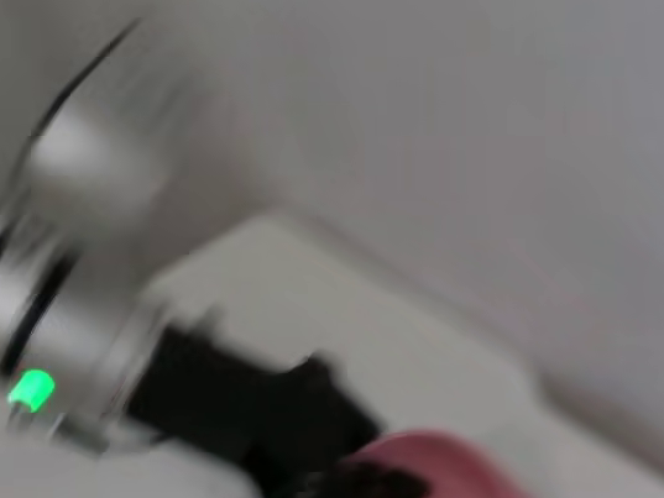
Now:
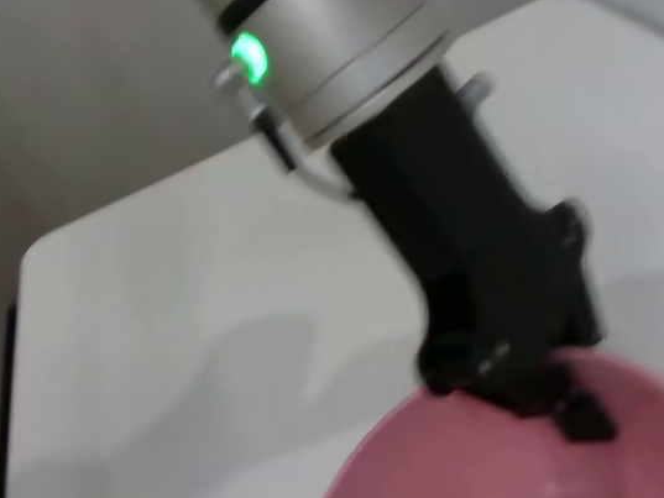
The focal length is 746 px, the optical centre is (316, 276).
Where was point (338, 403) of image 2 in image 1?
out of view
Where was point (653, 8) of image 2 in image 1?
[340, 228]
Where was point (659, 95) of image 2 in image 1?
[356, 301]
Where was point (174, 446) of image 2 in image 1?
out of view
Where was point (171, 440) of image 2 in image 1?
out of view
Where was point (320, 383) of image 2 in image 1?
out of view
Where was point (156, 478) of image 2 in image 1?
out of view
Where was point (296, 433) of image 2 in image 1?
out of view
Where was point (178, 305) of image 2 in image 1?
out of view
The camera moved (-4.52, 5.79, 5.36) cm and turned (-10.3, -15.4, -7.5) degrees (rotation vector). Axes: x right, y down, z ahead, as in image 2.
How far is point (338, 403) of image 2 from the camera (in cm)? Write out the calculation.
In image 1: out of view, so can't triangulate
Depth by eye ≈ 47.0 cm
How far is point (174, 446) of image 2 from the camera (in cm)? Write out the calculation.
In image 1: out of view, so can't triangulate
Depth by eye ≈ 49.3 cm
